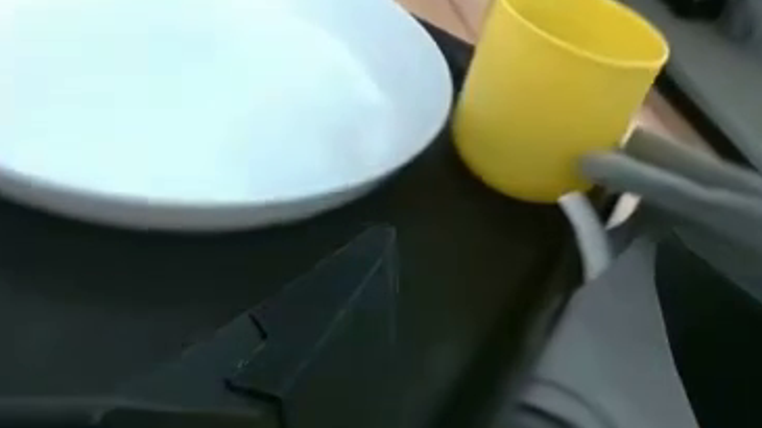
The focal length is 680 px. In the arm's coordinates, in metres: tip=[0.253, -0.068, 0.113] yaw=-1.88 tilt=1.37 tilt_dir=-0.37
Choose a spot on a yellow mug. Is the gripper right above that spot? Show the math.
Yellow mug: pixel (550, 88)
Where the gripper would land: below the picture
Error right in the picture: about 0.039 m
Error up in the picture: about 0.185 m
Picture right, in the arm's axes = (cos(yaw), sin(yaw)) = (cos(-1.88), sin(-1.88)) = (-0.304, -0.953)
Picture up, in the arm's axes = (-sin(yaw), cos(yaw)) = (0.953, -0.304)
Move = error right * picture right + error up * picture up = 0.039 * (-0.304, -0.953) + 0.185 * (0.953, -0.304) = (0.164, -0.093) m
New position = tip + move = (0.253, -0.068) + (0.164, -0.093) = (0.417, -0.161) m
Length of the move = sqrt(0.164^2 + (-0.093)^2) = 0.189 m
Lined up (within 0.02 m)? 0.189 >= 0.02, so no
